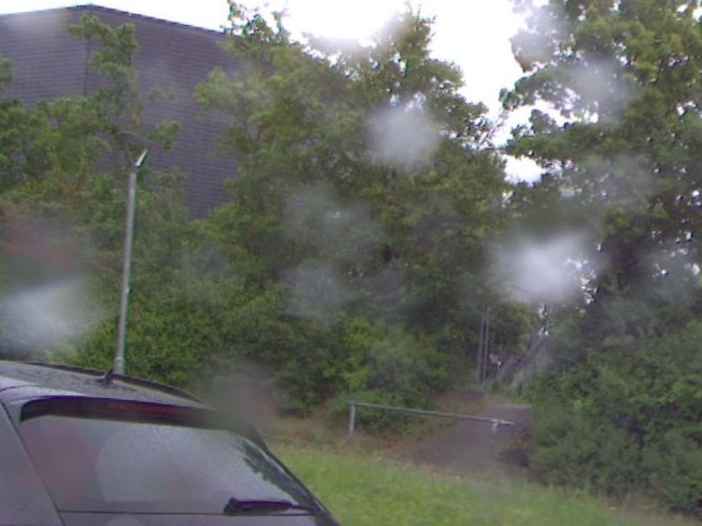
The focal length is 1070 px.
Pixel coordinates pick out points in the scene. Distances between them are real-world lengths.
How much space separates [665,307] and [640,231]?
1.95 meters

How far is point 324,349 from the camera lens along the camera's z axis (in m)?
24.2

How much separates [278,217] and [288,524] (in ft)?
73.7

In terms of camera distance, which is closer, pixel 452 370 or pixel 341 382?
pixel 341 382

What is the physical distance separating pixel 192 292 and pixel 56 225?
113 inches

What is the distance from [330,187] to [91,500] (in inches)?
845

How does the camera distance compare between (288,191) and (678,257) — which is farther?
(288,191)

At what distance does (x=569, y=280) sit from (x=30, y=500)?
16248 mm

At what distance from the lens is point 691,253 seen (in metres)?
19.7

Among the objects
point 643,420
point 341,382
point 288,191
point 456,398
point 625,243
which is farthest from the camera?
point 288,191

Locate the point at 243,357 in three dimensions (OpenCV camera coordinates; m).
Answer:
(-1.98, 1.76, 21.32)

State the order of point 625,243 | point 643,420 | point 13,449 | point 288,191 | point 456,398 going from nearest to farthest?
point 13,449 < point 643,420 < point 625,243 < point 456,398 < point 288,191

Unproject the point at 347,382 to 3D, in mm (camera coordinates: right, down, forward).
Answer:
(-40, 2243, 21384)

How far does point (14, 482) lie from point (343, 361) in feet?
59.3

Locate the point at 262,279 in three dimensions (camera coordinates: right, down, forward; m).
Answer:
(-1.88, 0.38, 25.01)

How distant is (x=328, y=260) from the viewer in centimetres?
2396

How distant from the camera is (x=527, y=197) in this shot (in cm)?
2279

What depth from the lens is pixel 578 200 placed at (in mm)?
19361

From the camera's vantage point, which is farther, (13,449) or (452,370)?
(452,370)

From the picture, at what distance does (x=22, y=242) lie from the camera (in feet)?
79.3

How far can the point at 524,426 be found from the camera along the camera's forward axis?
18.7 metres

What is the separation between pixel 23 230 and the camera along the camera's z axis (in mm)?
24069

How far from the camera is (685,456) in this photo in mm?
15586
